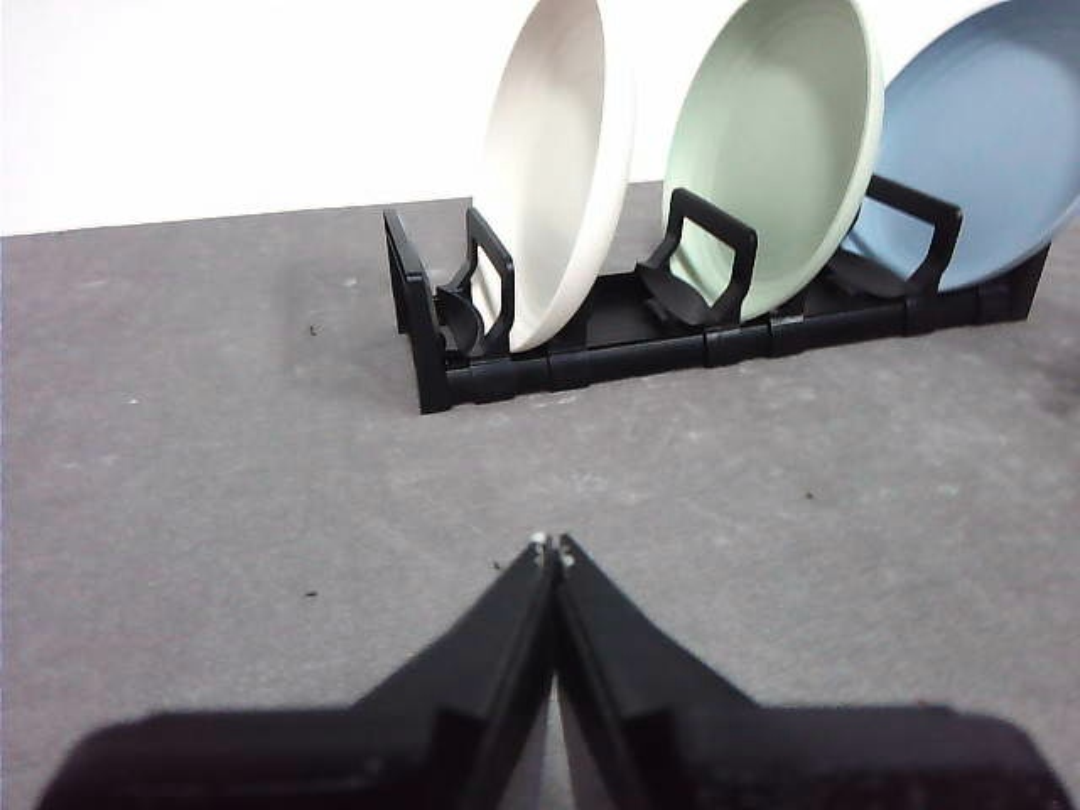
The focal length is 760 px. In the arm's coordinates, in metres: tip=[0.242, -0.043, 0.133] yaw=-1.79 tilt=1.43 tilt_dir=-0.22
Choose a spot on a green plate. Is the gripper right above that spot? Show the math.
Green plate: at (773, 156)
Spot straight below the gripper: below the picture
Offset right in the picture ≈ 0.138 m
Offset up in the picture ≈ 0.407 m
Picture right, in the arm's axes = (cos(yaw), sin(yaw)) = (cos(-1.79), sin(-1.79)) = (-0.217, -0.976)
Picture up, in the arm's axes = (-sin(yaw), cos(yaw)) = (0.976, -0.217)
Move = offset right × picture right + offset up × picture up = 0.138 × (-0.217, -0.976) + 0.407 × (0.976, -0.217) = (0.367, -0.223) m
New position = tip + move = (0.242, -0.043) + (0.367, -0.223) = (0.609, -0.266) m
Length of the move = √(0.367² + (-0.223)²) = 0.429 m
Lined up (within 0.02 m)? 0.429 ≥ 0.02, so no
